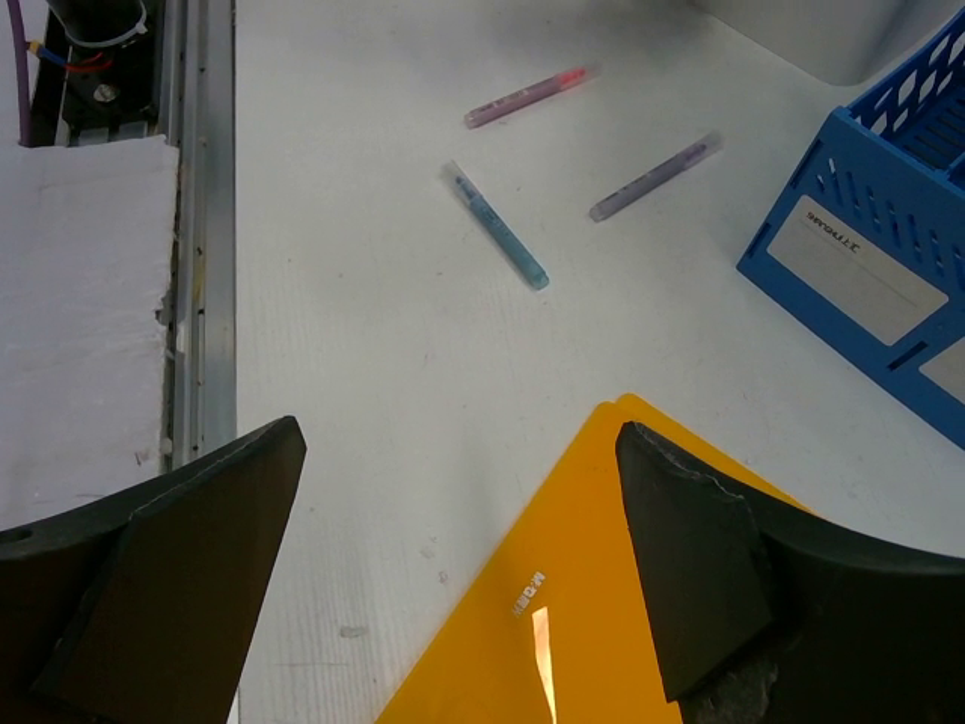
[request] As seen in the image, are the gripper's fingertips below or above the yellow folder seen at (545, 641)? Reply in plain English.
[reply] The gripper's fingertips appear above the yellow folder seen at (545, 641) in the image.
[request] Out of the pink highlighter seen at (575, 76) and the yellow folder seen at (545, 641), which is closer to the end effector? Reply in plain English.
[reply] Looks like the yellow folder.
